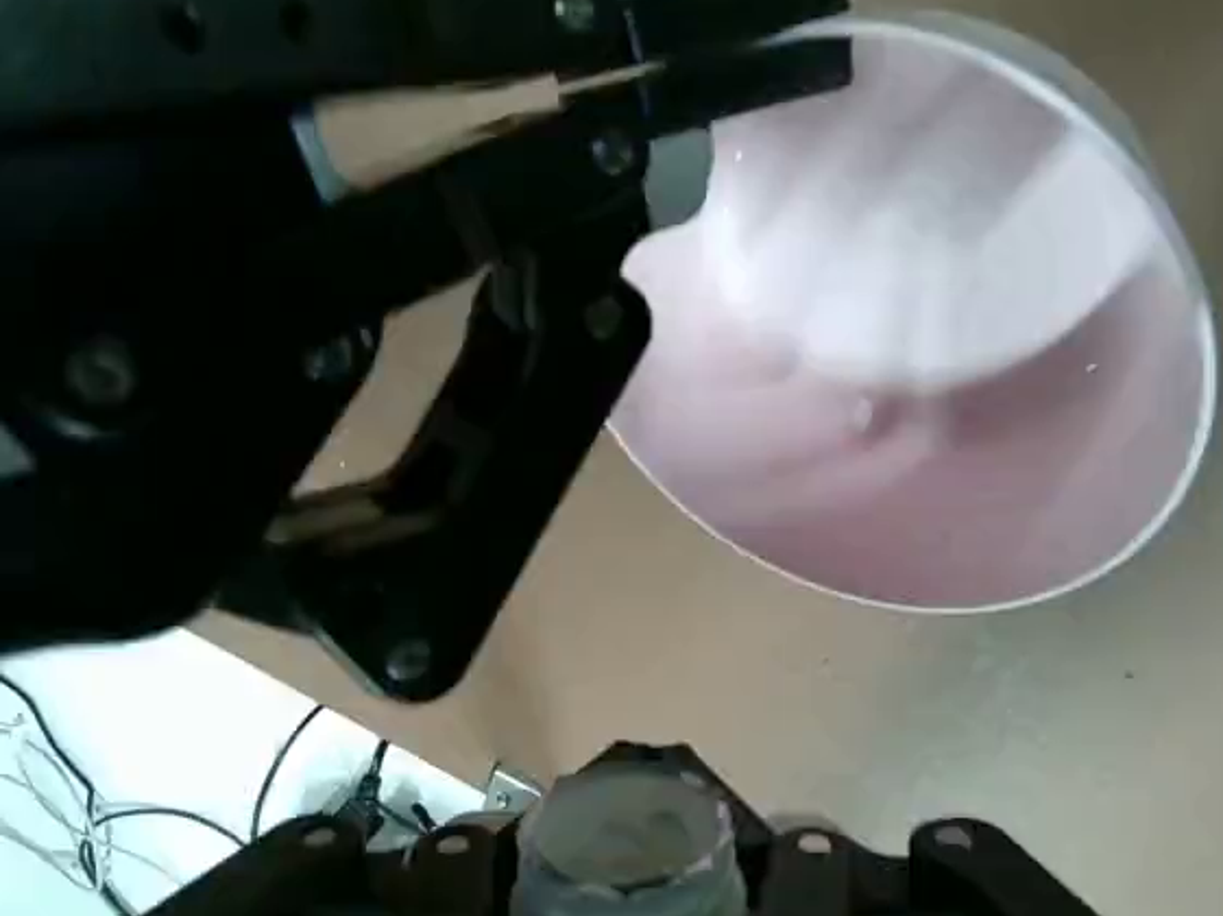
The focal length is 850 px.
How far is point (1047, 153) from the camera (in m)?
0.163
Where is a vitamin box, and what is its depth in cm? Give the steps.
Location: (624, 847)
Edge pixels: (517, 881), (742, 881)
Span in pixels = 742 - 517 = 225 px
Real span ≈ 2.6 cm
Distance = focal length * real span / span in pixels = 850 * 2.6 / 225 = 9.8 cm
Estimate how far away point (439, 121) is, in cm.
37.5
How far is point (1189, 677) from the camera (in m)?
0.380
